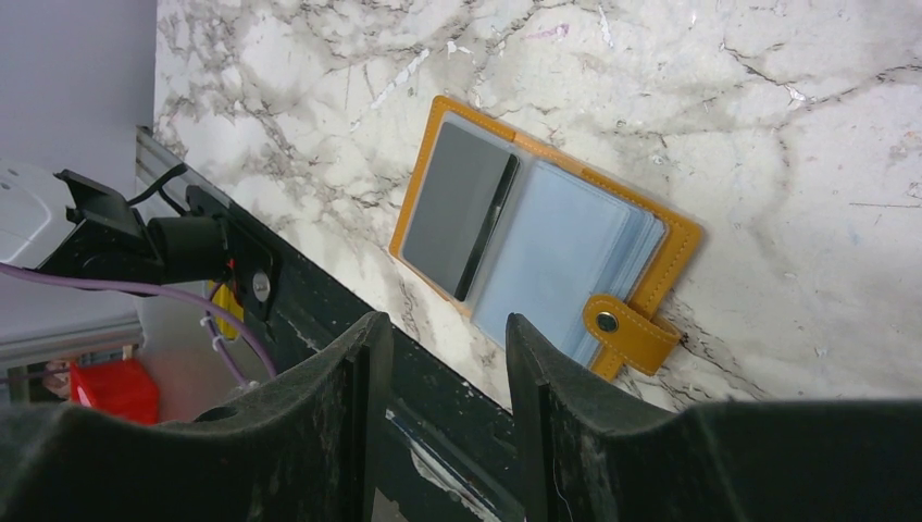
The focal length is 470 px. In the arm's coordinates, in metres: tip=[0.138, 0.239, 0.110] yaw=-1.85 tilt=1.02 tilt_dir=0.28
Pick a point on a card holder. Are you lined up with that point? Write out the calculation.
Card holder: pixel (533, 239)
Spot straight below the gripper: (573, 296)
Error right in the picture ≈ -0.023 m
Error up in the picture ≈ 0.025 m
Picture right, in the arm's axes = (cos(yaw), sin(yaw)) = (cos(-1.85), sin(-1.85)) = (-0.276, -0.961)
Picture up, in the arm's axes = (-sin(yaw), cos(yaw)) = (0.961, -0.276)
Move = error right × picture right + error up × picture up = -0.023 × (-0.276, -0.961) + 0.025 × (0.961, -0.276) = (0.030, 0.015) m
Target = tip + move = (0.138, 0.239) + (0.030, 0.015) = (0.168, 0.254) m
Length of the move = √(0.030² + 0.015²) = 0.034 m
Lined up (within 0.02 m)? 0.034 ≥ 0.02, so no
